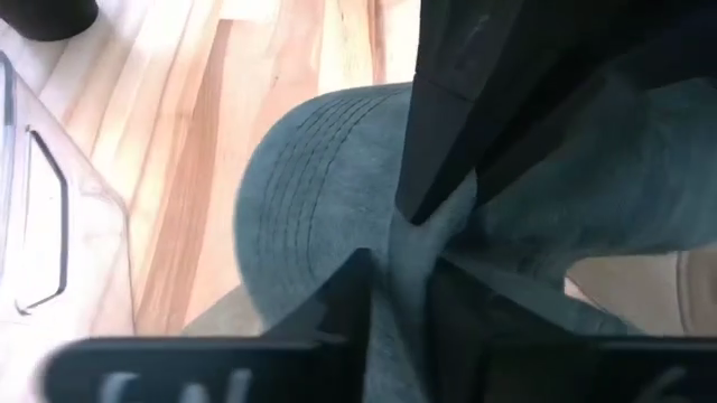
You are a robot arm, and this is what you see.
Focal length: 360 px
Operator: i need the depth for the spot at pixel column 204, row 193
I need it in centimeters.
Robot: 24.2 centimeters.
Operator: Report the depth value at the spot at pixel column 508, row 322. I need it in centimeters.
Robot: 6.3 centimeters.
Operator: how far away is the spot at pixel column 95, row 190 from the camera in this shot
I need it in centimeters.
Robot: 23.8 centimeters.
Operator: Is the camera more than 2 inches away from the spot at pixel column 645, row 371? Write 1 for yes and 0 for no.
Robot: 0
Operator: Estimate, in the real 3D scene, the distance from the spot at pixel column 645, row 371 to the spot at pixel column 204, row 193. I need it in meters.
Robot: 0.247 meters.
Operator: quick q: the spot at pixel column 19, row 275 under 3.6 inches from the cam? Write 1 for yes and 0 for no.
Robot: 0
